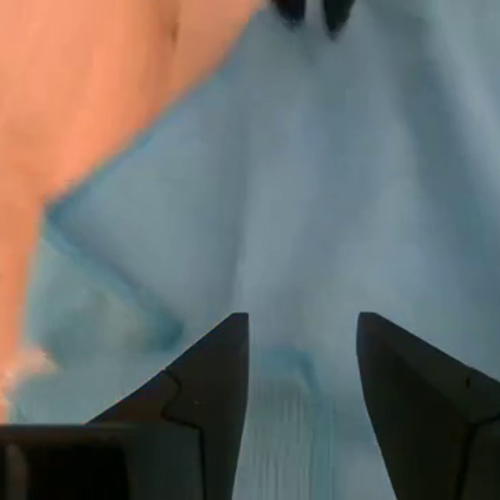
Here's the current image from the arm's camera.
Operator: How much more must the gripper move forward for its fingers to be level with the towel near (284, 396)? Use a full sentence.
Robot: The forward offset of the towel near (284, 396) from the gripper's fingertips along the tool axis is 3.7 cm.
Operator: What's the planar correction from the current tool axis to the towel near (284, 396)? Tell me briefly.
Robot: Go 0.5 cm to the left and 4.9 cm down.
